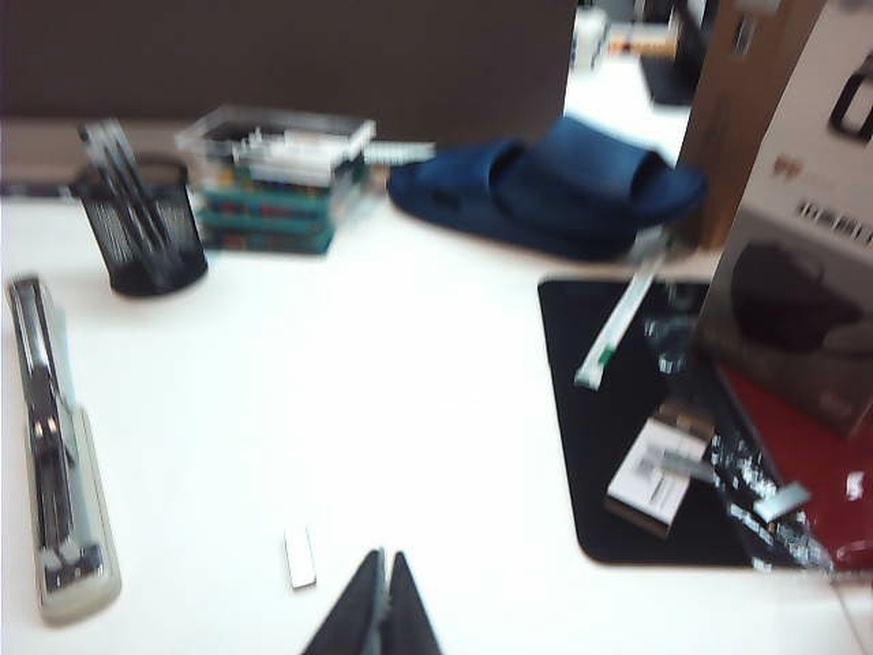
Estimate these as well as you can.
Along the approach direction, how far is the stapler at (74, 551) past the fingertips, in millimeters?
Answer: 155 mm
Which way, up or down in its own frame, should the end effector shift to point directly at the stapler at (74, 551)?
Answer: Down
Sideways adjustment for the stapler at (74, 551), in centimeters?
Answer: Left: 19.3 cm
